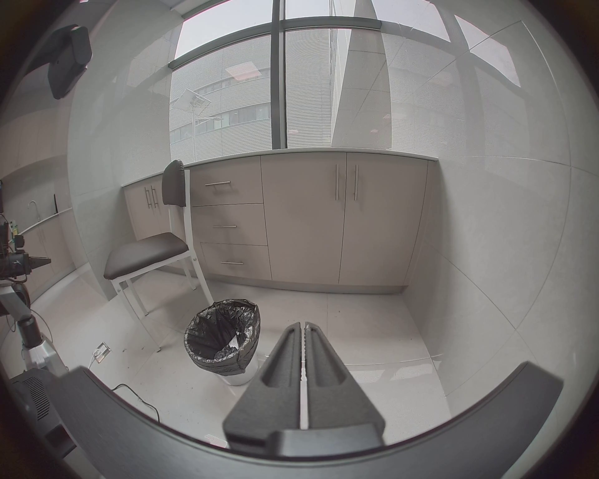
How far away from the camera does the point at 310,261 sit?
2.736 ft

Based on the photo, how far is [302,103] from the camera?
0.960m

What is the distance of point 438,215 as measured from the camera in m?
0.570

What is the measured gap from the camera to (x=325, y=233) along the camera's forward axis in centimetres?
76.2

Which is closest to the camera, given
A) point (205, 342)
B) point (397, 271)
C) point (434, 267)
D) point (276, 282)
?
point (205, 342)

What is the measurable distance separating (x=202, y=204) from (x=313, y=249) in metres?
0.650

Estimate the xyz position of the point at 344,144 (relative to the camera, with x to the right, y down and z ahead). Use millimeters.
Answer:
(321, -674, 1037)

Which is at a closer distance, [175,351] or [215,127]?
[175,351]

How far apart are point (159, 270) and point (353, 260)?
5.251ft

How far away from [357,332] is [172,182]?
1103 millimetres

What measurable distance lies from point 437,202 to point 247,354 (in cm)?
92.2

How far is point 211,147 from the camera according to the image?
46.62 inches

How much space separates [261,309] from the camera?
846 mm

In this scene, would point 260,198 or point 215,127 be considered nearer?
point 260,198

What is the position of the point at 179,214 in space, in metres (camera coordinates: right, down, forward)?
(-0.745, -0.149, 0.852)

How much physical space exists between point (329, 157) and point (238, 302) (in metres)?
0.677

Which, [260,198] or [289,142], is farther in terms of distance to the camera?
[289,142]

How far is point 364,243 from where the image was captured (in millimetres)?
752

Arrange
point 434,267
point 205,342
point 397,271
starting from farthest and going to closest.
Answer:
point 397,271 > point 434,267 > point 205,342

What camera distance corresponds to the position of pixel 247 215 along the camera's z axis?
788 mm

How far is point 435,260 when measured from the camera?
0.587 m

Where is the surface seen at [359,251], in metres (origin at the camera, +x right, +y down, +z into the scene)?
(0.297, 0.063, 0.772)

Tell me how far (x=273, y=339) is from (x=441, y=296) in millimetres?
764
